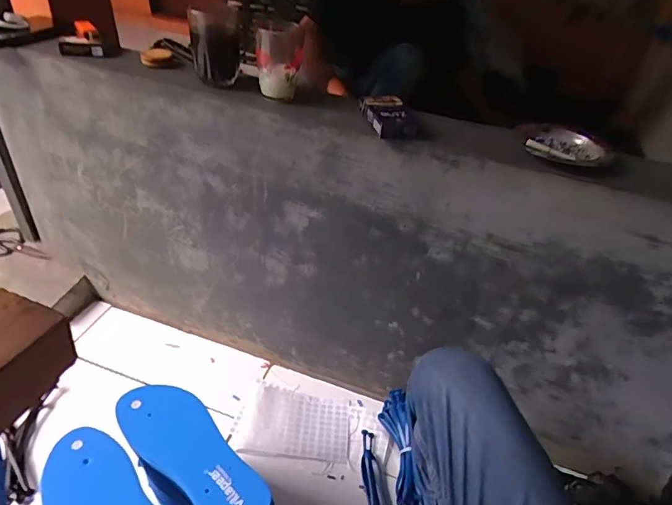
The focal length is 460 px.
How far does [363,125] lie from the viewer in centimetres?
60.7

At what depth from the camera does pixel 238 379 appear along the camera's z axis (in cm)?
89.5

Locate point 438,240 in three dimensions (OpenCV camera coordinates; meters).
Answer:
(0.142, -0.017, 0.644)

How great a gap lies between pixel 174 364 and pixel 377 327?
42.4cm

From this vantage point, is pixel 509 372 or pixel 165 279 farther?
pixel 165 279

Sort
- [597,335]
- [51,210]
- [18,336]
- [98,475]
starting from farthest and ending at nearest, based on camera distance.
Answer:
[51,210] > [597,335] > [98,475] > [18,336]

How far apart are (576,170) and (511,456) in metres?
0.324

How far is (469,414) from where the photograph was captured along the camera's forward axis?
0.507m

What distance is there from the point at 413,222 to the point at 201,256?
16.00 inches

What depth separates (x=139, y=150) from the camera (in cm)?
74.4

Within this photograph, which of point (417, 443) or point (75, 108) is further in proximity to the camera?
point (75, 108)

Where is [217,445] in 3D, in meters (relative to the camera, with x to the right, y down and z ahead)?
(-0.144, 0.234, 0.563)

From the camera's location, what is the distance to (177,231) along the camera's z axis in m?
0.821

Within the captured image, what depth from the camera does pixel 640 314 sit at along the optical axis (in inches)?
23.40

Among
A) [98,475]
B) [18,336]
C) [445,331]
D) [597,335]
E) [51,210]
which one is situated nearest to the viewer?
[18,336]

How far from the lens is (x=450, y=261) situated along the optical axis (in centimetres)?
65.6

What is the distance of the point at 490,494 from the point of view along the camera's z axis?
44.8 cm

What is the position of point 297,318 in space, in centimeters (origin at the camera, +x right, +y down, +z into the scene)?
(-6.9, 11.9, 84.0)

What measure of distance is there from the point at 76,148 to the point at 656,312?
0.910 meters

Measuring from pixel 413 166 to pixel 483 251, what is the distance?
5.93 inches

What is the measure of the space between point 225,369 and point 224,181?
1.296ft

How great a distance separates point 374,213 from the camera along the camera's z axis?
65.8cm

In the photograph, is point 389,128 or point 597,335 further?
point 597,335
